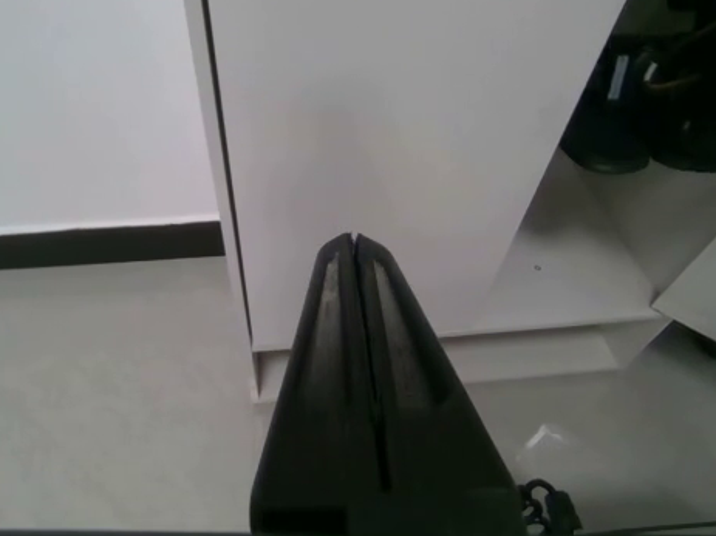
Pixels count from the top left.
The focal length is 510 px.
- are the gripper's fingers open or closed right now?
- the gripper's fingers are closed, with their tips together.
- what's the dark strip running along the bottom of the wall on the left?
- a black baseboard
- Tell me how far into the scene the point at column 135, row 215 sits, measured from the camera. (in m)
- The point at column 135, row 215 is at a depth of 0.554m.
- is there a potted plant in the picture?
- no, there isn't
- Estimate how far the point at column 664, row 363 lies from the pale tiled floor at column 22, row 407 in the physical scene. (in m)
- In the real scene, the pale tiled floor at column 22, row 407 and the point at column 664, row 363 are separated by 0.703m, point to point.
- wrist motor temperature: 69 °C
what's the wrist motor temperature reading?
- 69 °C
- Depth of the pale tiled floor at column 22, row 407 from the viewer (m)?
- The pale tiled floor at column 22, row 407 lies at roughly 0.481m from the camera.
